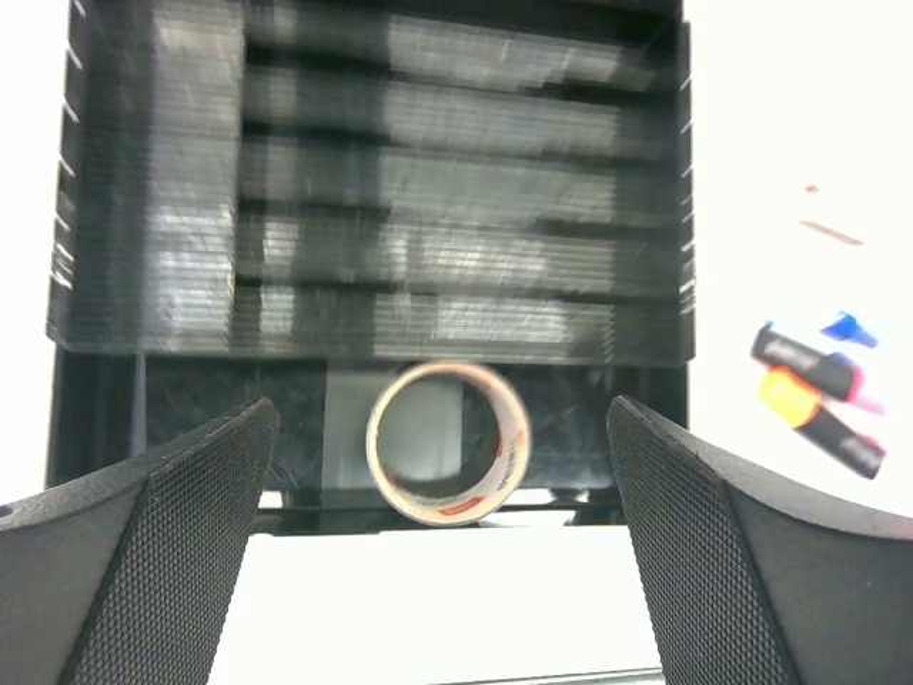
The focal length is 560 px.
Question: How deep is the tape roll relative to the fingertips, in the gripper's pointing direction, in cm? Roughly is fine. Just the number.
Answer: 5

